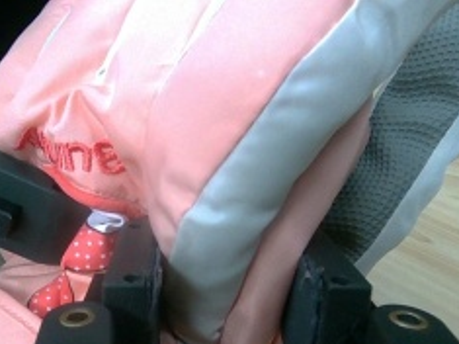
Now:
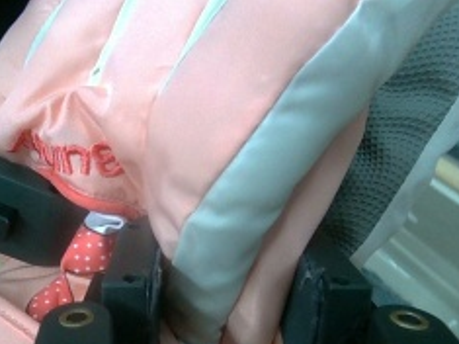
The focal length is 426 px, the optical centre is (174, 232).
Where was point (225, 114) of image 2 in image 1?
moved
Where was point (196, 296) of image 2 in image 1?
moved
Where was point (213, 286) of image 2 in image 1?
moved
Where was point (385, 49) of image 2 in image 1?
moved
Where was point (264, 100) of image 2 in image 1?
moved
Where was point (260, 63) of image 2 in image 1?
moved
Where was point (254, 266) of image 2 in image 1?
moved
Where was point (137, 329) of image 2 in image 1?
on the gripper
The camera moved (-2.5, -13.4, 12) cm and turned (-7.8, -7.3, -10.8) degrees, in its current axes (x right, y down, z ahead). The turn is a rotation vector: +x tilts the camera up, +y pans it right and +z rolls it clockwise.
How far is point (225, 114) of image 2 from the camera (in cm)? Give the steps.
Same point in image 1: it moved, so can't triangulate
Estimated depth ≈ 6.8 cm
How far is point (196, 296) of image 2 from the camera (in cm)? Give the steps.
Same point in image 1: it moved, so can't triangulate
Estimated depth ≈ 8.5 cm
